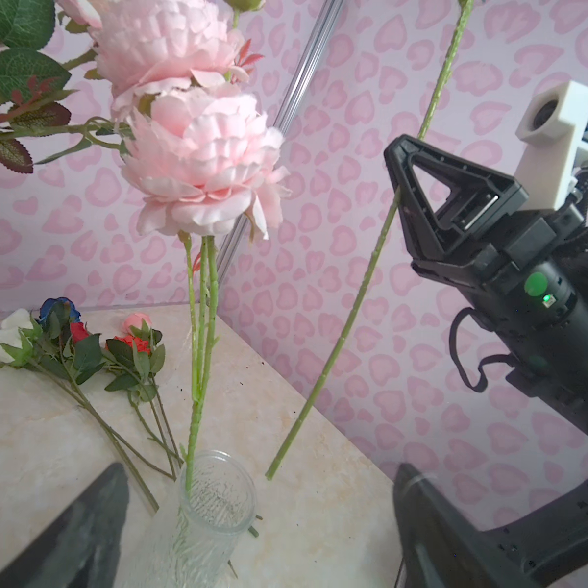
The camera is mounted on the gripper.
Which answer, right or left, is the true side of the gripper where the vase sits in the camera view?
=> left
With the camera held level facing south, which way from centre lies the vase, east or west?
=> east
